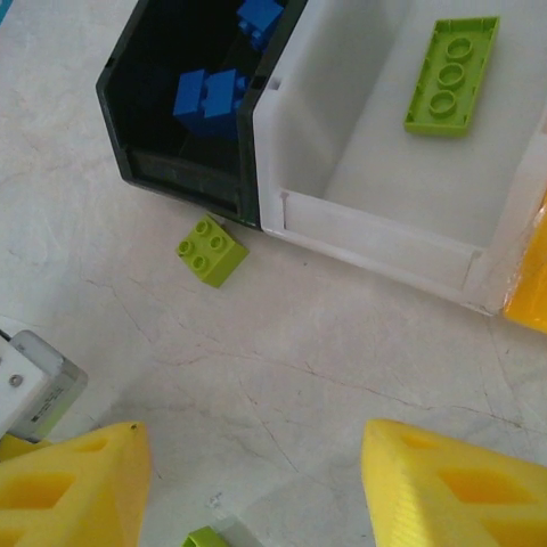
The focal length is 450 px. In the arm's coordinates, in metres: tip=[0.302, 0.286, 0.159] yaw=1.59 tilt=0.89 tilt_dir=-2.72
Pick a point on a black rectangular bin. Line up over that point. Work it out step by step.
Black rectangular bin: pixel (172, 39)
Going straight down, the gripper lands at: (385, 436)
Gap right in the picture ~ -0.096 m
Gap up in the picture ~ 0.243 m
Picture right, in the arm's axes = (cos(yaw), sin(yaw)) = (cos(1.59), sin(1.59)) = (-0.019, 1.000)
Picture up, in the arm's axes = (-sin(yaw), cos(yaw)) = (-1.000, -0.019)
Move = gap right * picture right + gap up * picture up = -0.096 * (-0.019, 1.000) + 0.243 * (-1.000, -0.019) = (-0.241, -0.101) m
Target = tip + move = (0.302, 0.286) + (-0.241, -0.101) = (0.061, 0.185) m
Distance to move = sqrt((-0.241)**2 + (-0.101)**2) = 0.261 m
Lined up before the move (within 0.02 m)? 0.261 >= 0.02, so no
